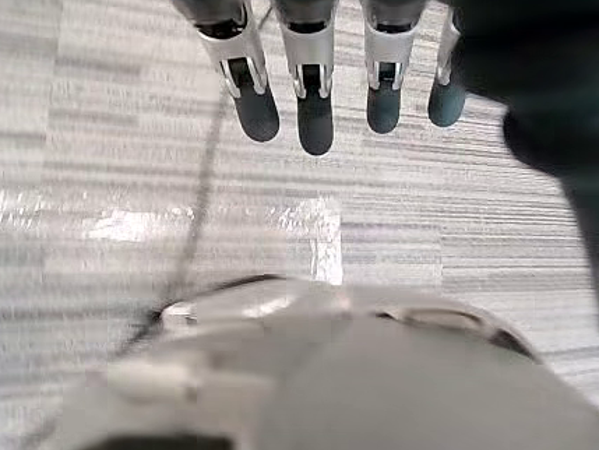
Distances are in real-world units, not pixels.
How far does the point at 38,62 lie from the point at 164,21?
0.146 meters

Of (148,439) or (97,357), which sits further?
(97,357)

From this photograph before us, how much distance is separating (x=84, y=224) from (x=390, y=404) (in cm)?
48.4

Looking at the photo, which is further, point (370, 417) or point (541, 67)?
point (370, 417)

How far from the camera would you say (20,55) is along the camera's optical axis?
49.6cm

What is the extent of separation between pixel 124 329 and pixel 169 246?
0.330 feet

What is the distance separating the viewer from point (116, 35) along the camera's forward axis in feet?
1.704

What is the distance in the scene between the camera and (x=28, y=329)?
484 millimetres

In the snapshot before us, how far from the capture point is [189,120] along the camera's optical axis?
53.4 centimetres

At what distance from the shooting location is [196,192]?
0.531 meters

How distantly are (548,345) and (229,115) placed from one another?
1.975 ft

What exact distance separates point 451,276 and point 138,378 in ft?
1.706

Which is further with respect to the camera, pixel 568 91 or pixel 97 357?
pixel 97 357

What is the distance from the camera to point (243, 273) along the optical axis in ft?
1.764

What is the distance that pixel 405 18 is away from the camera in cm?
10.1

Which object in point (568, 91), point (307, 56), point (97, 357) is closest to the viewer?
point (568, 91)

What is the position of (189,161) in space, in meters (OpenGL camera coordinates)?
(-0.133, 0.080, -0.531)

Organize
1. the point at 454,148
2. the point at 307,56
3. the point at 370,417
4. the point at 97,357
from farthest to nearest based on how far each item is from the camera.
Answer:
the point at 454,148, the point at 97,357, the point at 307,56, the point at 370,417

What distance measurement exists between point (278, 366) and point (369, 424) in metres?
0.045

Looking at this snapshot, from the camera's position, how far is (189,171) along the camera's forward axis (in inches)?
20.90

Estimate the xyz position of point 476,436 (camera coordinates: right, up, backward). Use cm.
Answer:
(3.4, -4.0, -8.0)

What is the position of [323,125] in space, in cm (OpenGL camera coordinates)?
(1.0, 3.9, -16.3)

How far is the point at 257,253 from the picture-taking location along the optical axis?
543 millimetres
